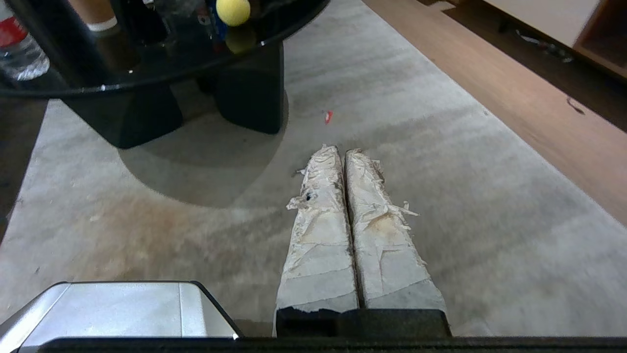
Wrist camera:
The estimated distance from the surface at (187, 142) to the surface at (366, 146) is five hundred ninety-eight millimetres.
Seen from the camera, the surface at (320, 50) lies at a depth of one thousand three hundred ninety millimetres.
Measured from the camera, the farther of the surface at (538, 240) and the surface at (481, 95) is the surface at (481, 95).
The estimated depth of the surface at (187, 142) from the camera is one thousand sixty-one millimetres.
